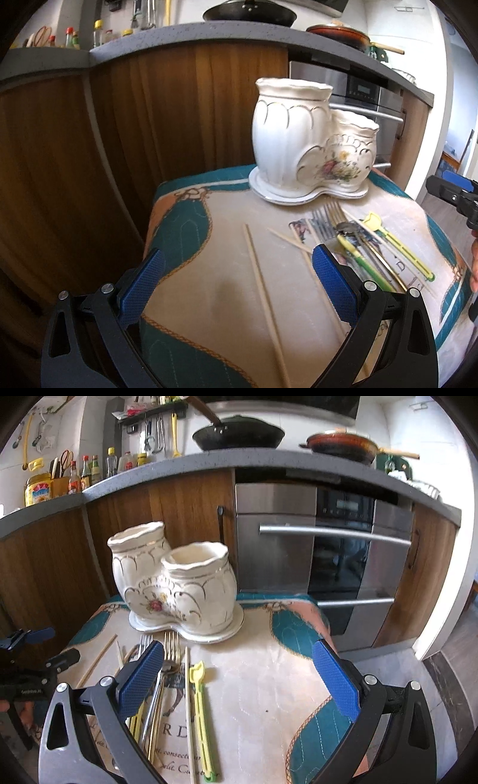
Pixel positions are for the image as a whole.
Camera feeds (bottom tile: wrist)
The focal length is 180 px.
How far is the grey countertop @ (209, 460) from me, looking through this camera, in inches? About 12.7 in from the camera.
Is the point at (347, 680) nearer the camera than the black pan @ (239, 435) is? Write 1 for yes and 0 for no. 1
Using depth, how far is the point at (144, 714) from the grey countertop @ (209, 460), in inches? About 17.8 in.
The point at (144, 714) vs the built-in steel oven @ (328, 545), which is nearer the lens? Going with the point at (144, 714).
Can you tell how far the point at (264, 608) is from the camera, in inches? Its depth is about 11.7 in.
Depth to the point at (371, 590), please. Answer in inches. The camera is 19.5 in from the point at (371, 590).
